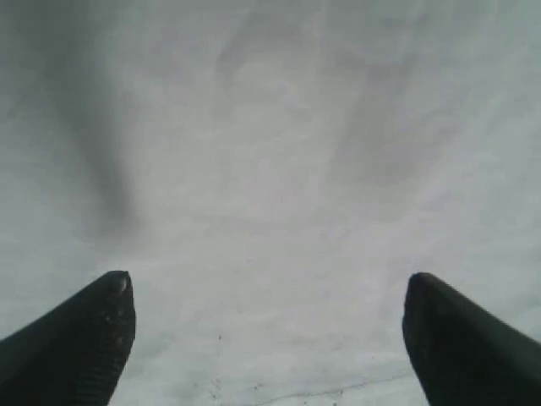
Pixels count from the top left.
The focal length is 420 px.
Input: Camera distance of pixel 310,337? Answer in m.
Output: About 0.162 m.
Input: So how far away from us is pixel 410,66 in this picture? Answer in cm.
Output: About 13.6 cm.
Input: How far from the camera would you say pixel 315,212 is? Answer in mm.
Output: That's 147 mm.
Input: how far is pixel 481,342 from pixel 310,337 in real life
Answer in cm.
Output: My estimate is 8.8 cm.
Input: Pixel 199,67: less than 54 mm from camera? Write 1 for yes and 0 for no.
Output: 0
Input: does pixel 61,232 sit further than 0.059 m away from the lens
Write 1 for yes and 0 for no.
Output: 1
